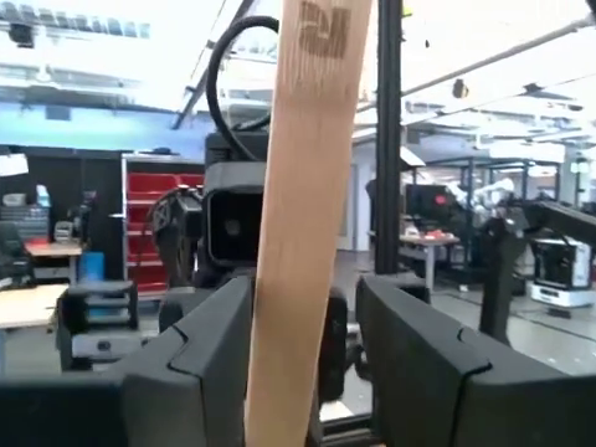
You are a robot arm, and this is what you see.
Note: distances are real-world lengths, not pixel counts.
Checking: how far is the spot at (99, 78) from the spot at (128, 332)? Approximately 558 cm.
I need to know: is the spot at (36, 286) over 110 cm from the camera? Yes.
I'd like the distance from the camera to the spot at (224, 402). Approximately 7 cm.
Using depth, how far is the spot at (47, 57) from the spot at (36, 286)? Approximately 333 cm.
Judging by depth only, is the spot at (128, 332) nearer to the viewer than the spot at (99, 78)? Yes.
Say which is nearer to the lens: the spot at (443, 288) or the spot at (47, 57). The spot at (47, 57).
So how far away from us is the spot at (386, 34) in this picture? Approximately 81 cm.
